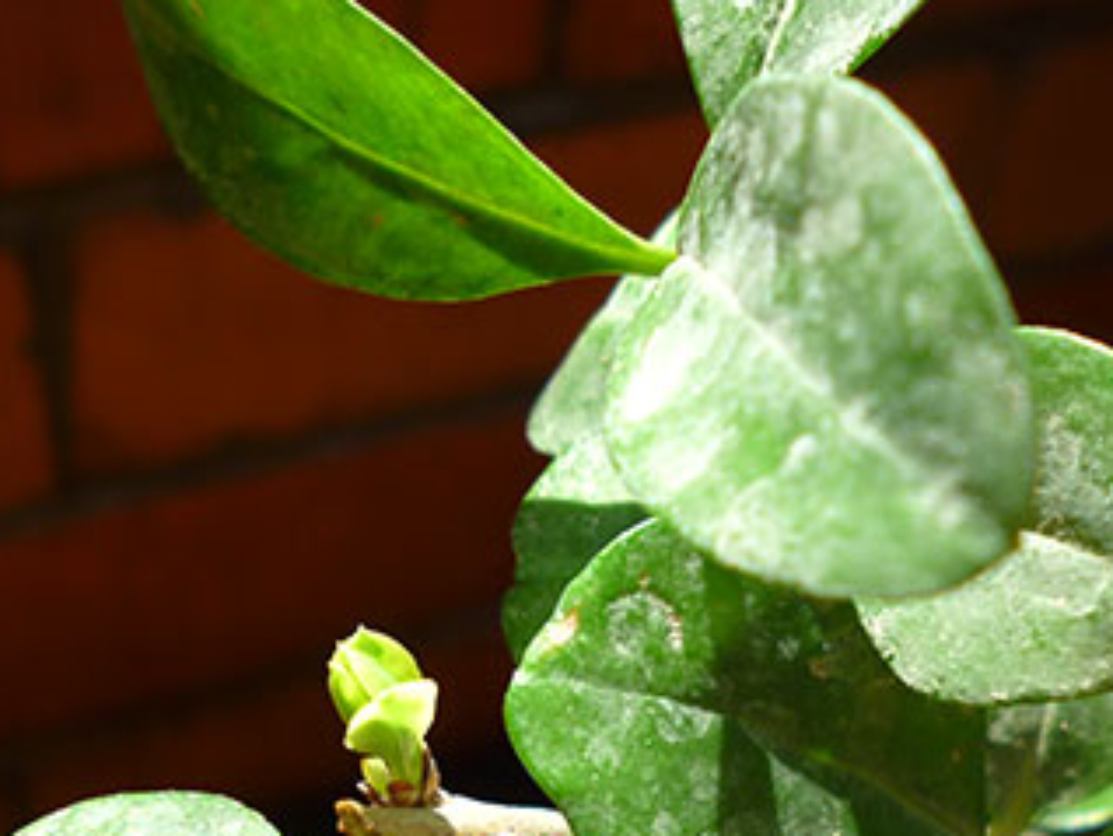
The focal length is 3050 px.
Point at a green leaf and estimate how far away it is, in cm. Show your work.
Location: (827, 358)
Edges: (785, 78), (862, 592)
Size in the image = √((862 - 785)² + (592 - 78)²) = 520 px
Actual size ≈ 4.3 cm
Depth = focal length × actual size / size in the image = 3050 × 4.3 / 520 = 25.2 cm
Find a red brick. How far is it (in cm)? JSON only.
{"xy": [40, 627], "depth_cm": 58.1}
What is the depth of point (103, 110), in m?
0.498
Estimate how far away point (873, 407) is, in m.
0.250
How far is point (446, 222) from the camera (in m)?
0.286
